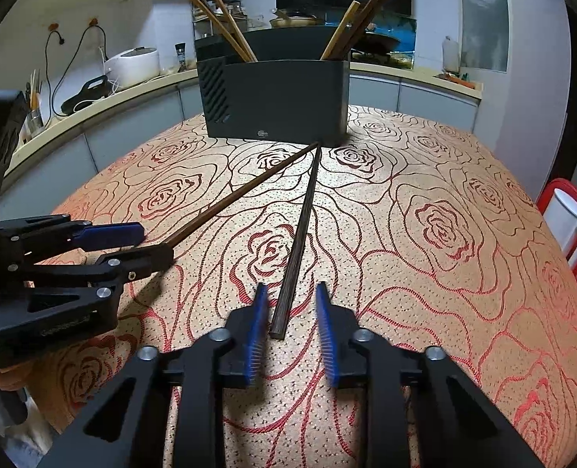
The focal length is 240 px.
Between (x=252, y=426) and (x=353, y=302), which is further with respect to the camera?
(x=353, y=302)

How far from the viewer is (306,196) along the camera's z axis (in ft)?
0.673

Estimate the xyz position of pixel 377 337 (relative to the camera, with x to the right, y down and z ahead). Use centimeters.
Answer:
(3.0, 3.6, 7.3)

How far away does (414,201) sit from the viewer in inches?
7.89

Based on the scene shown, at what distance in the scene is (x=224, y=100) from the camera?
0.971 ft

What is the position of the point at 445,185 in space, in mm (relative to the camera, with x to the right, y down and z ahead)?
(177, -54, 223)

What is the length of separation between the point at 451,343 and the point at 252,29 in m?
1.966

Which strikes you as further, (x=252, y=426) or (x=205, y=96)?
(x=205, y=96)

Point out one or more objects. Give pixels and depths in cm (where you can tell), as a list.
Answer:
- long counter [99,105]
- worktop [430,230]: 17.0 cm

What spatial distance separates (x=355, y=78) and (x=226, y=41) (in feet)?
2.883

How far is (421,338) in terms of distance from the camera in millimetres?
107

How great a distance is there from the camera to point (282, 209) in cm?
19.4

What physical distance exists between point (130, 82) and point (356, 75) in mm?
1059

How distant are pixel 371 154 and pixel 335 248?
7.01 inches

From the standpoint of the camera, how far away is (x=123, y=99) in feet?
1.767

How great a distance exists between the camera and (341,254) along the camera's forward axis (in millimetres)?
156

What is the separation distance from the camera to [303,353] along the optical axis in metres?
0.107

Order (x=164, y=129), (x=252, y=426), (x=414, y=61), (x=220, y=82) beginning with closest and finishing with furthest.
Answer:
(x=252, y=426)
(x=220, y=82)
(x=164, y=129)
(x=414, y=61)
